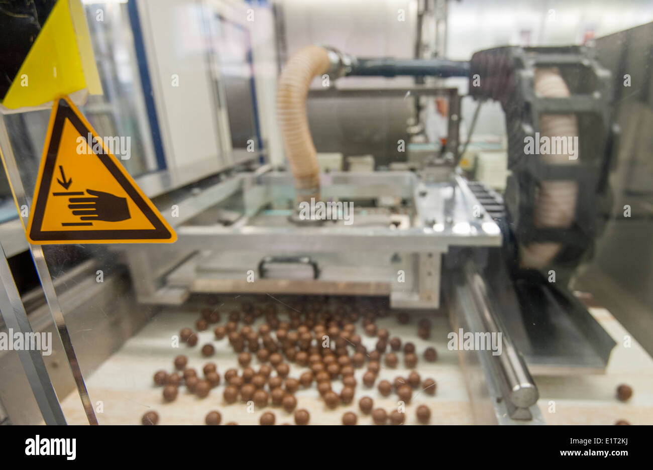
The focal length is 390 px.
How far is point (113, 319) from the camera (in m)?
0.305
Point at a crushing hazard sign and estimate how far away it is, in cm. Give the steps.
Location: (87, 191)
Edge pixels: (45, 137), (129, 242)
Span in pixels = sqrt((129 - 45)**2 + (242 - 137)**2) = 134 px
True span ~ 8.8 cm
Depth = focal length * true span / span in pixels = 390 * 8.8 / 134 = 25.6 cm
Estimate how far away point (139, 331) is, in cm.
30.5
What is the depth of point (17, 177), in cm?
26.0
